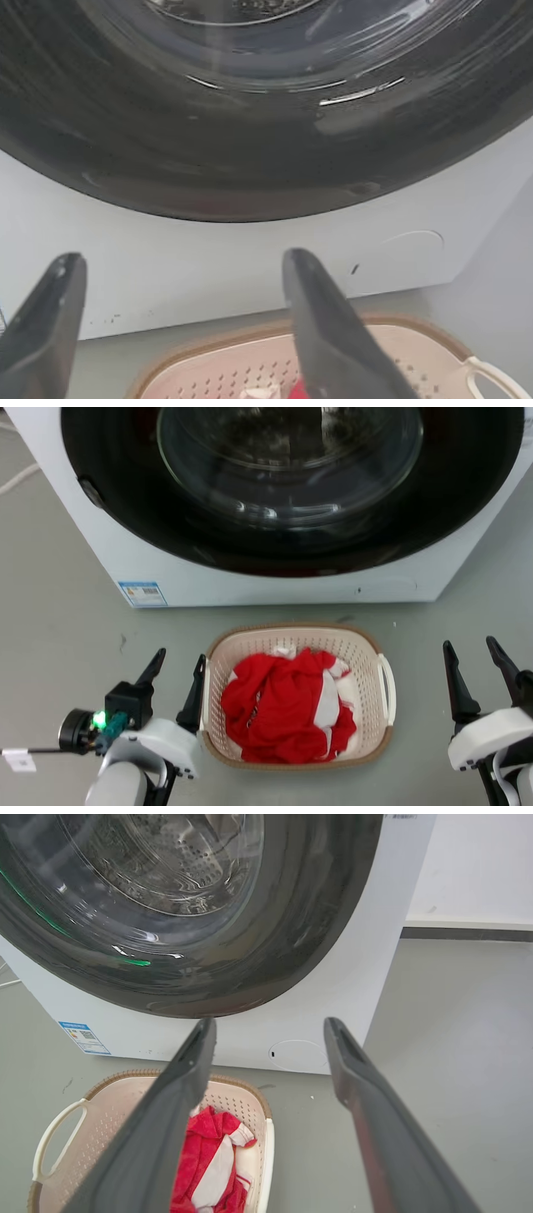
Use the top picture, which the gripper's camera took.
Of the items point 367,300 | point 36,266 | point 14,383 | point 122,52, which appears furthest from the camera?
point 367,300

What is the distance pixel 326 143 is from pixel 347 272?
23.3cm

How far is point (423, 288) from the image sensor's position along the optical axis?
2.302 ft

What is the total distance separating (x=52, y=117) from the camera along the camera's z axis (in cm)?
30.6

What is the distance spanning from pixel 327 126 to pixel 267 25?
0.285 ft

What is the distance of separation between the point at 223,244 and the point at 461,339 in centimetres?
35.4

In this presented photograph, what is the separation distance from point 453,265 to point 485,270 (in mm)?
130

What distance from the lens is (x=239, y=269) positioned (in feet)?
1.713

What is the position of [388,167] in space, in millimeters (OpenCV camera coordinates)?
(95, -25, 416)

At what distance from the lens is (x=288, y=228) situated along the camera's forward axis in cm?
49.6

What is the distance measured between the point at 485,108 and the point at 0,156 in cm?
36.2

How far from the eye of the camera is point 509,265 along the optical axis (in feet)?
2.505

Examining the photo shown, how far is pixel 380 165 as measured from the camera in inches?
16.29

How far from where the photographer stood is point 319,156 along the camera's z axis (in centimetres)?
39.6

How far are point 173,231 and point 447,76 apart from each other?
0.253m

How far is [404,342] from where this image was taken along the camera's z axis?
0.469 metres

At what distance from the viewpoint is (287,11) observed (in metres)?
0.383

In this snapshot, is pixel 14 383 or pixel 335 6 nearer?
pixel 14 383

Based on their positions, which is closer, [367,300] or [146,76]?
[146,76]

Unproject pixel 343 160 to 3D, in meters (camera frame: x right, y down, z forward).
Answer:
(0.058, -0.030, 0.402)

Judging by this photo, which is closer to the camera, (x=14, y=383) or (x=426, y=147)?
(x=14, y=383)

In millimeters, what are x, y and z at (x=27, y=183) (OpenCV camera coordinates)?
(-181, -13, 364)

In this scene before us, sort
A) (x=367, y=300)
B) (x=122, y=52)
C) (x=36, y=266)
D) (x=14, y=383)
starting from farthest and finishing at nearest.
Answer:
(x=367, y=300) → (x=36, y=266) → (x=122, y=52) → (x=14, y=383)
